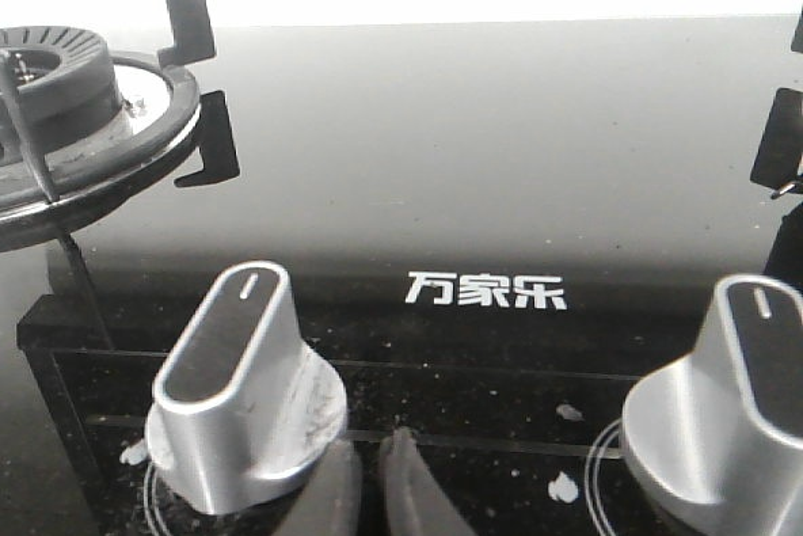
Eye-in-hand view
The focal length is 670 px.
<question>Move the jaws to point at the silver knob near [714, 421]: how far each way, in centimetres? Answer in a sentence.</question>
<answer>Move the gripper 6.3 centimeters right and 0.8 centimeters up.</answer>
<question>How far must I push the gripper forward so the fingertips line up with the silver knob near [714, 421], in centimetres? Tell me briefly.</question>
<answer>0.9 centimeters or so.</answer>
